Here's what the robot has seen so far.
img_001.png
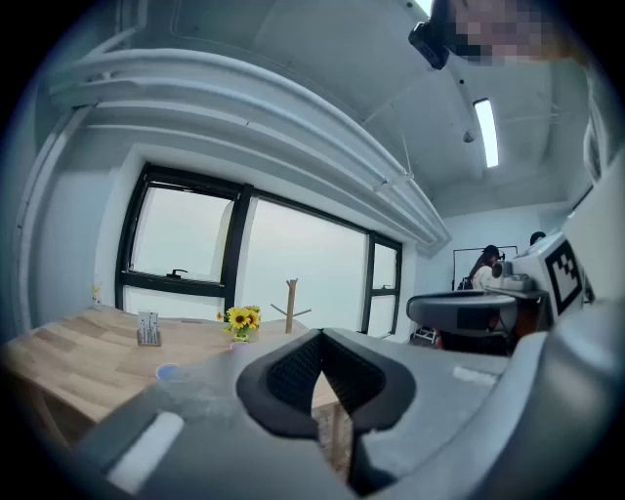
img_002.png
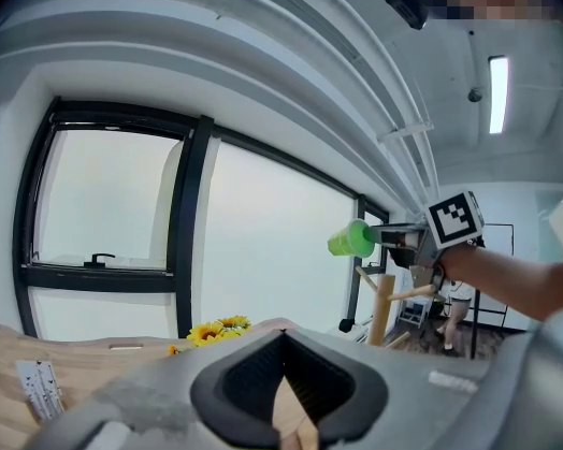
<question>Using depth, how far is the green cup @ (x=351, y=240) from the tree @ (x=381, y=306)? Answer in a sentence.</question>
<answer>A straight line from the green cup @ (x=351, y=240) to the tree @ (x=381, y=306) would be 0.13 meters long.</answer>
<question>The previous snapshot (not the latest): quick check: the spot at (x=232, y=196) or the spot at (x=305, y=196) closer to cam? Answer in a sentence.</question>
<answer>Between the spot at (x=232, y=196) and the spot at (x=305, y=196), the one more in the foreground is the spot at (x=232, y=196).</answer>
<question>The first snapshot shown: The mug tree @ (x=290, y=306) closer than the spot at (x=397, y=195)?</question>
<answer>Yes</answer>
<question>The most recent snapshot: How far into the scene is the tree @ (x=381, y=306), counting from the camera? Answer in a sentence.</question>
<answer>The tree @ (x=381, y=306) lies at roughly 0.18 meters from the camera.</answer>
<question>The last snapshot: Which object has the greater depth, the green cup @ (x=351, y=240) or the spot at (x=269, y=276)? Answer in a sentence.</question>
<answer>From the camera's viewpoint, the farther of the green cup @ (x=351, y=240) and the spot at (x=269, y=276) is the spot at (x=269, y=276).</answer>
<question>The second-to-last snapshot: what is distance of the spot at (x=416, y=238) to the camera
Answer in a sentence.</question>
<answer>Judging by eye, the spot at (x=416, y=238) is 2.28 meters from the camera.</answer>
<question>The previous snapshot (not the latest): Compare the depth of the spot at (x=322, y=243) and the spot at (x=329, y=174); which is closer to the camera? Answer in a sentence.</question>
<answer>For the spot at (x=322, y=243) versus the spot at (x=329, y=174), closer to the camera is the spot at (x=329, y=174).</answer>
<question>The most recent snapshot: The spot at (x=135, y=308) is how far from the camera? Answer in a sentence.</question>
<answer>The spot at (x=135, y=308) has a depth from the camera of 0.57 meters.</answer>
